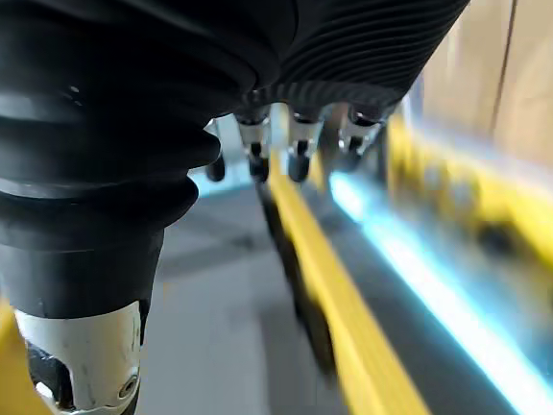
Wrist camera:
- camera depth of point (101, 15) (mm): 39
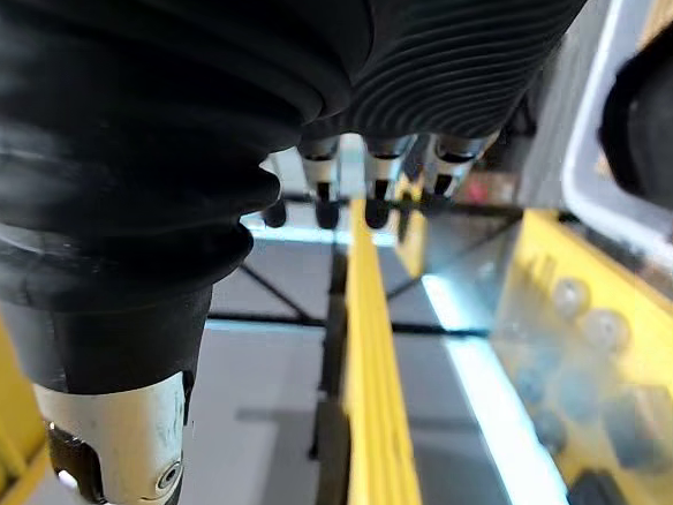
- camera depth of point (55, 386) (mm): 62
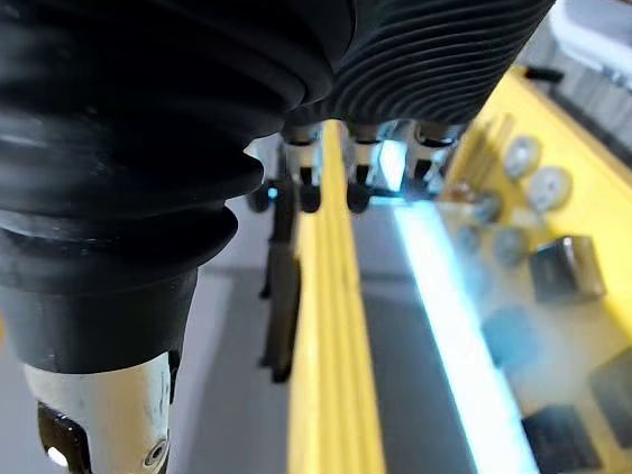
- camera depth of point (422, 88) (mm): 77
